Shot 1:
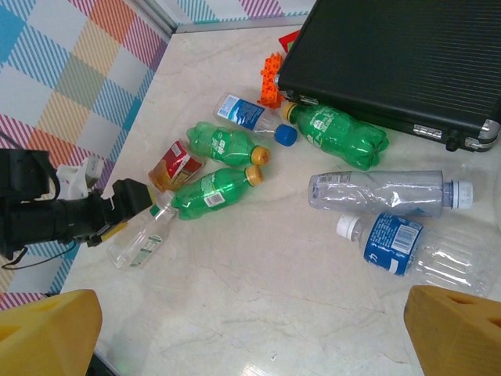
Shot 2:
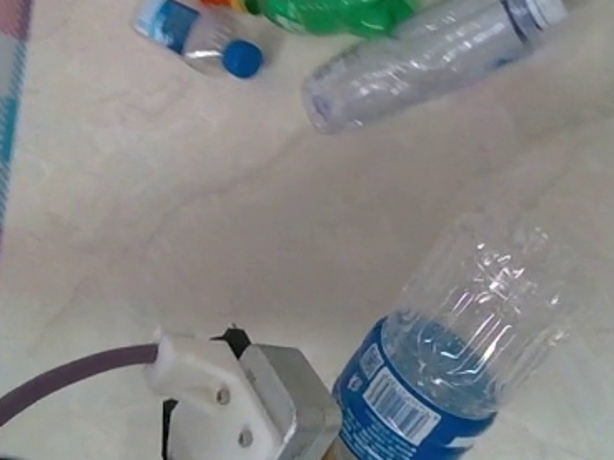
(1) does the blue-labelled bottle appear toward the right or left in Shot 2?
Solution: right
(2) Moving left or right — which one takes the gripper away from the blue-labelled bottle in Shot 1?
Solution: left
